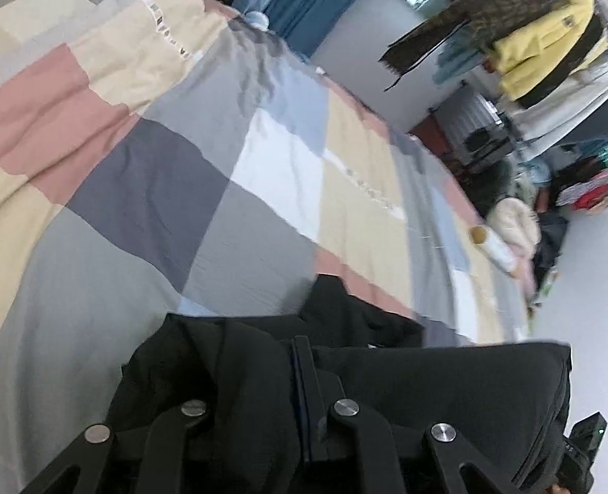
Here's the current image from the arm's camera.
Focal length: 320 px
**How much distance separates the camera from the white roll located at (496, 247)?**
91.8 centimeters

**How much distance separates the camera from the checkered bedspread located at (148, 182)?**
32.5 centimeters

**How much distance separates the camera from the spot at pixel (494, 273)?**
95.0 centimeters

**How much distance separates the camera from the spot at pixel (22, 210)?**
21.0 centimeters

**How much distance separates the camera from the spot at pixel (205, 215)?**
36.1 centimeters

